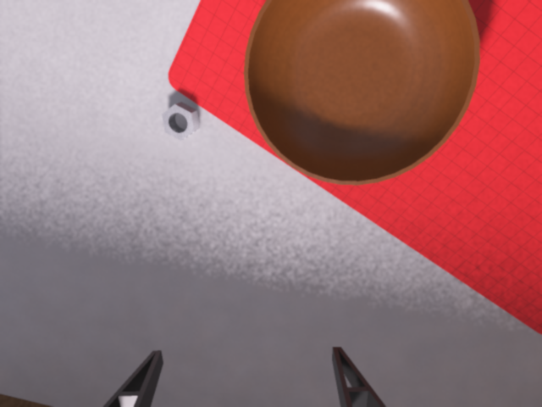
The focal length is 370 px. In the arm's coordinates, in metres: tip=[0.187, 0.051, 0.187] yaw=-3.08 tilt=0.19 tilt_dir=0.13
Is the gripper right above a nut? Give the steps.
Nut: pixel (173, 124)
Going straight down, the gripper lands at: (302, 172)
Gap right in the picture ≈ -0.109 m
Gap up in the picture ≈ 0.041 m
Picture right, in the arm's axes = (cos(yaw), sin(yaw)) = (cos(-3.08), sin(-3.08)) = (-0.998, -0.062)
Picture up, in the arm's axes = (-sin(yaw), cos(yaw)) = (0.062, -0.998)
Move = gap right * picture right + gap up * picture up = -0.109 * (-0.998, -0.062) + 0.041 * (0.062, -0.998) = (0.111, -0.034) m
Goal = tip + move = (0.187, 0.051) + (0.111, -0.034) = (0.298, 0.017) m
Length of the move = sqrt(0.111^2 + (-0.034)^2) = 0.116 m
Lined up (within 0.02 m)? 0.116 >= 0.02, so no
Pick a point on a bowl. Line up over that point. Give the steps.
Bowl: pixel (360, 82)
Going straight down, the gripper lands at: (302, 172)
Gap right in the picture ≈ 0.042 m
Gap up in the picture ≈ 0.073 m
Picture right, in the arm's axes = (cos(yaw), sin(yaw)) = (cos(-3.08), sin(-3.08)) = (-0.998, -0.062)
Picture up, in the arm's axes = (-sin(yaw), cos(yaw)) = (0.062, -0.998)
Move = gap right * picture right + gap up * picture up = 0.042 * (-0.998, -0.062) + 0.073 * (0.062, -0.998) = (-0.037, -0.075) m
Goal = tip + move = (0.187, 0.051) + (-0.037, -0.075) = (0.150, -0.024) m
Length of the move = sqrt((-0.037)^2 + (-0.075)^2) = 0.084 m
Lined up before the move (within 0.02 m)? 0.084 >= 0.02, so no
